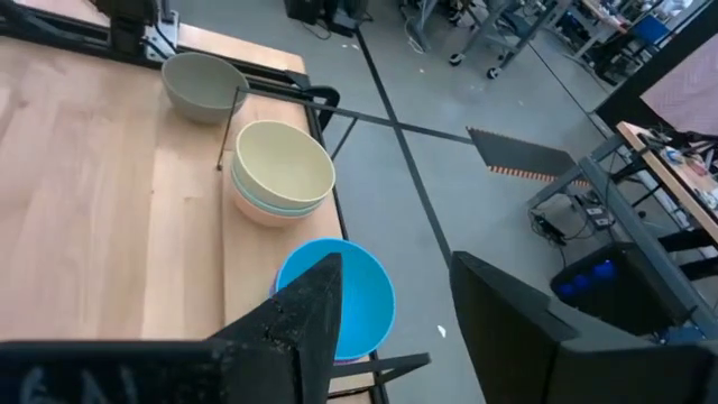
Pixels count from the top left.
Is the teal bowl at pixel (277,211) leftward or rightward of the gripper?
left
What is the projected distance from the fingertips to the teal bowl at pixel (277,211) along the approach direction? Give it in cm. Roughly is fine. Just the number.
37
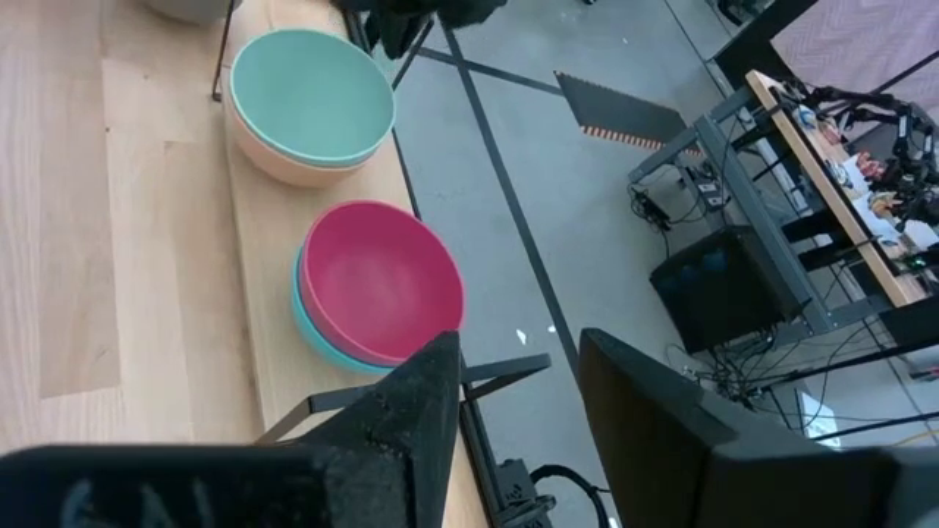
Is the round magenta bowl at pixel (379,276) leftward or rightward of the gripper?
left
What is the projected distance from the fingertips to the round magenta bowl at pixel (379,276) along the approach direction? Give it in cm. Roughly is fine. Just the number.
32
